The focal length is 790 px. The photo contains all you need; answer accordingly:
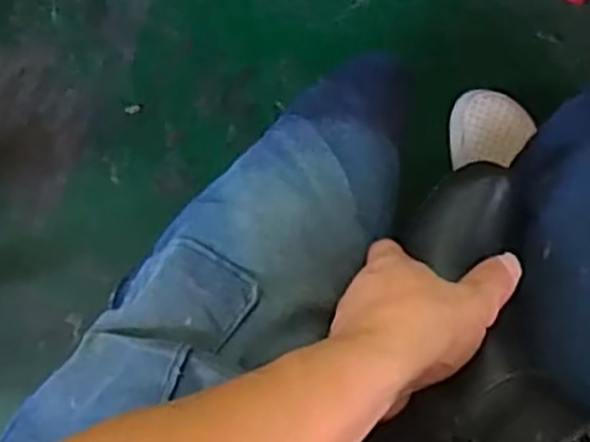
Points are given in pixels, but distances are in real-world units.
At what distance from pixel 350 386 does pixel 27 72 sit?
79.3 cm

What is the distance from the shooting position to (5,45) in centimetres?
102.5

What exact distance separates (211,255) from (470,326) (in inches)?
6.12

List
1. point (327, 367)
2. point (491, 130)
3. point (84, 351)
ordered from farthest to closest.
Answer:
1. point (491, 130)
2. point (84, 351)
3. point (327, 367)

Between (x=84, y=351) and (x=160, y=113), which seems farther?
(x=160, y=113)

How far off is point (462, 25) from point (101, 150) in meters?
0.51

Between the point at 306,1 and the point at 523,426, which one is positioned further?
the point at 306,1

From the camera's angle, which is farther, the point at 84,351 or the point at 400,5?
the point at 400,5

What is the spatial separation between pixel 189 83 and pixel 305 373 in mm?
712

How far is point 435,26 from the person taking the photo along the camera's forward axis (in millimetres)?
1031

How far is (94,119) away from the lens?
1011mm

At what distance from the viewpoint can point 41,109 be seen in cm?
100.8

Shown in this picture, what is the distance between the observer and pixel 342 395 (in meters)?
0.38

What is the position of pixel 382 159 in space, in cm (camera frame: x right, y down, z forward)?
(6.2, -4.4, 55.2)

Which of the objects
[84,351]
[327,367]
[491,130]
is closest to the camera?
[327,367]

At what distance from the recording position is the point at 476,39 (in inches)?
40.56

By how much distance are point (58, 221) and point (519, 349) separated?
2.278 feet

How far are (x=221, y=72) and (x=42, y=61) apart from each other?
0.775 ft

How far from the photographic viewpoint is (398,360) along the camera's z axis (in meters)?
0.40

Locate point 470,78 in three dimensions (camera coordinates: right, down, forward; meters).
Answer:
(0.231, -0.188, 1.020)

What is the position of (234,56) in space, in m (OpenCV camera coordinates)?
(-0.080, -0.221, 1.036)

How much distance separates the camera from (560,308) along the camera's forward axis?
18.76 inches

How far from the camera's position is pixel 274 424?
35.2 centimetres
